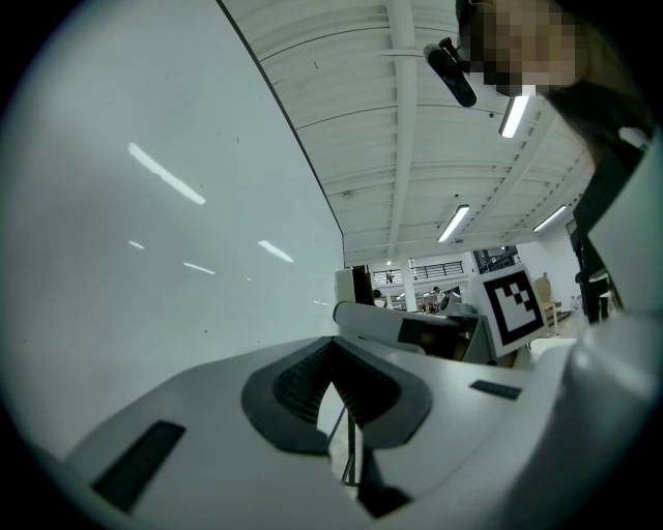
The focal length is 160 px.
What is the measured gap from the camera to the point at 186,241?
12.5cm

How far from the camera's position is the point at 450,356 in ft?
0.314

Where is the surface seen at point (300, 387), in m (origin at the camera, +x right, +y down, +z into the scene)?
(-0.017, 0.067, 0.070)

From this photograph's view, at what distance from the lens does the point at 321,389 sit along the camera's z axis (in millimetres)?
92

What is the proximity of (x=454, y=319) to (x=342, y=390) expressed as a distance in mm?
99

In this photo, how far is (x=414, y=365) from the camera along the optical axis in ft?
0.202

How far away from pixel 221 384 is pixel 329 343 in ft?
0.223

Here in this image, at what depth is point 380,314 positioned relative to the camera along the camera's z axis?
0.116 metres

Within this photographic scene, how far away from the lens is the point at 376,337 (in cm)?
11.2

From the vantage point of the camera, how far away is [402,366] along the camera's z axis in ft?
0.204

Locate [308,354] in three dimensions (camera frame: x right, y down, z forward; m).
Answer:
(-0.014, 0.051, 0.080)

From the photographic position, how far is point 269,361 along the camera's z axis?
68 millimetres
